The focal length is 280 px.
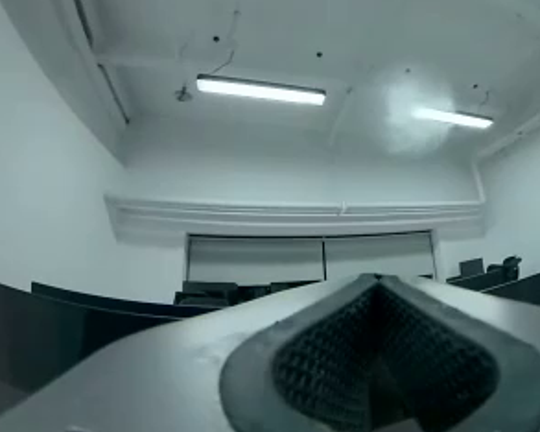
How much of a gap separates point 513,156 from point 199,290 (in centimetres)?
482.5

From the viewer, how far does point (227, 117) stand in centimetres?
383.5

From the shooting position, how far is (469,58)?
2239 millimetres

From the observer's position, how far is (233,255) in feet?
13.274

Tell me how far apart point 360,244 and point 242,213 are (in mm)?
1811

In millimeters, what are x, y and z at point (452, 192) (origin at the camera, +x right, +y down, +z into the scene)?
(2817, -248, 3753)

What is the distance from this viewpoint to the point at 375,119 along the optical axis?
3524 mm

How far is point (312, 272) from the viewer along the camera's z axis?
402.9cm

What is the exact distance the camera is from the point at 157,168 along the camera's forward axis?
3.842 metres

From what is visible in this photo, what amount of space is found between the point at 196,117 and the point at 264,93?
175.0cm

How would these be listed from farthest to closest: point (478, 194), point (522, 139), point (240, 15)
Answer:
1. point (478, 194)
2. point (522, 139)
3. point (240, 15)

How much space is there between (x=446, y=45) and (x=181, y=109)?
349.5cm

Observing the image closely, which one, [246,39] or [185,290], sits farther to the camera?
[185,290]

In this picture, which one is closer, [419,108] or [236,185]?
[419,108]

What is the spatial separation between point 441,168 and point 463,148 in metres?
0.682

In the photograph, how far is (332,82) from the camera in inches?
109.81

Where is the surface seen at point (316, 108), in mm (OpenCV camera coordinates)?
(545, -1395, 3445)

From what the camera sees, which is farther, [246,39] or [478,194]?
[478,194]

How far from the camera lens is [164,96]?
355.6 cm

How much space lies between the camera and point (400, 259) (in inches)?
161.11

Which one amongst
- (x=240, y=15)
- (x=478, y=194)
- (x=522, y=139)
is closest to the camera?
(x=240, y=15)

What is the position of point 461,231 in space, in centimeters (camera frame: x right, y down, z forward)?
(311.1, 42.4, 397.6)

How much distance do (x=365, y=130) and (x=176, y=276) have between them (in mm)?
3270
